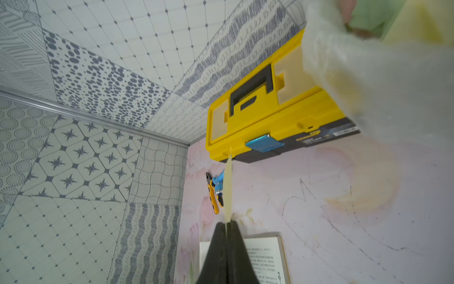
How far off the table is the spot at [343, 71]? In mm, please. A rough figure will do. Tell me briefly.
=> Relative to the table, the height of the spot at [343, 71] is 283 millimeters.
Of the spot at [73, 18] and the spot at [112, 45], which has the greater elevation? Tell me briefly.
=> Of the spot at [73, 18] and the spot at [112, 45], the spot at [73, 18] is higher.
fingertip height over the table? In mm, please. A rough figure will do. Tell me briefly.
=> To bring its tips level with the table, the hand must descend 334 millimeters.
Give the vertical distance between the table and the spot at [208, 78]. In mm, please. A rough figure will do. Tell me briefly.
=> Relative to the table, the height of the spot at [208, 78] is 194 millimeters.
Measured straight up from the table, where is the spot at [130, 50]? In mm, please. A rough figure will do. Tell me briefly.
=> The spot at [130, 50] is 414 millimeters above the table.
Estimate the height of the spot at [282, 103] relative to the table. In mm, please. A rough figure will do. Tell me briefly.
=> Relative to the table, the height of the spot at [282, 103] is 178 millimeters.
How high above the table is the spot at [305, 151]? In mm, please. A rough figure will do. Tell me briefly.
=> Relative to the table, the height of the spot at [305, 151] is 0 millimeters.
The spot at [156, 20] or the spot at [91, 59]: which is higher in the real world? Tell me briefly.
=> Of the spot at [156, 20] and the spot at [91, 59], the spot at [91, 59] is higher.
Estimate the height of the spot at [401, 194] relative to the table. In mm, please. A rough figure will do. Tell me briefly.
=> The spot at [401, 194] is 0 millimeters above the table.
